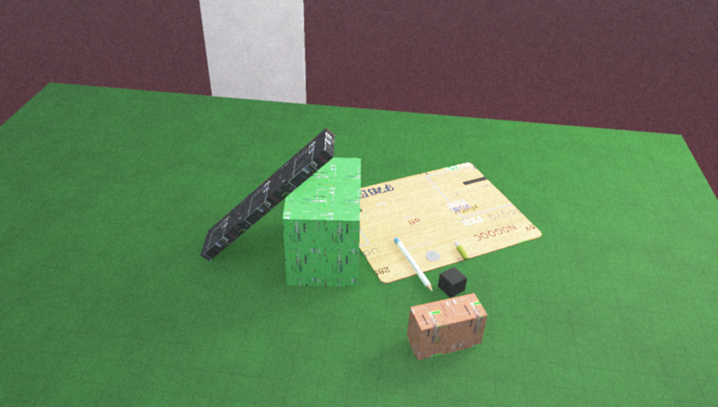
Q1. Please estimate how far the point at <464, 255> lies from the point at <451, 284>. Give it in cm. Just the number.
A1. 7.7

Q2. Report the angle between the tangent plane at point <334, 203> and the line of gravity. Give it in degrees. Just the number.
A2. 90

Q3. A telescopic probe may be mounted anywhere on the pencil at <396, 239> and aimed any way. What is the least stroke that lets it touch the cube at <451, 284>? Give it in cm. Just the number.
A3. 0.9

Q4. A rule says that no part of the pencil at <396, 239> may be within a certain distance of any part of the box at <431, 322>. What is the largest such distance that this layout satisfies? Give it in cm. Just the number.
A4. 5.8

